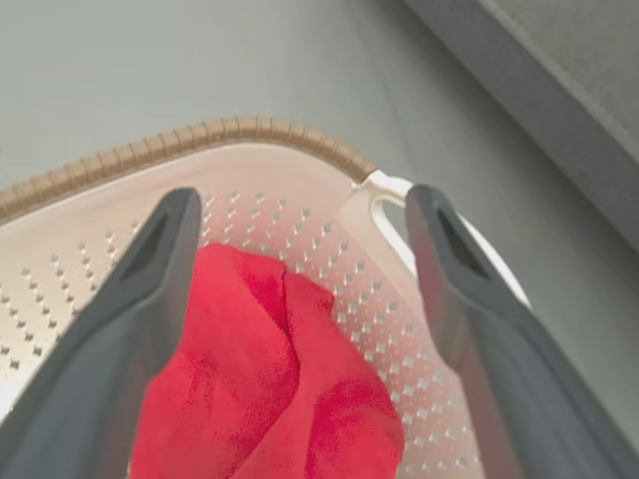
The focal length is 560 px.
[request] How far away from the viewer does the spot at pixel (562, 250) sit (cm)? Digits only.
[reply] 45.1
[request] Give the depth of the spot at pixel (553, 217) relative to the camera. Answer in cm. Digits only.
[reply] 46.2
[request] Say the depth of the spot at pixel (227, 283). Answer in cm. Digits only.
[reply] 28.0
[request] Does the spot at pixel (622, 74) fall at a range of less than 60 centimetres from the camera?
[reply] Yes
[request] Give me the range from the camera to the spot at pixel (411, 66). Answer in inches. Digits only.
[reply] 19.5
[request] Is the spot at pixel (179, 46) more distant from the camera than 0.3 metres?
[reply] Yes
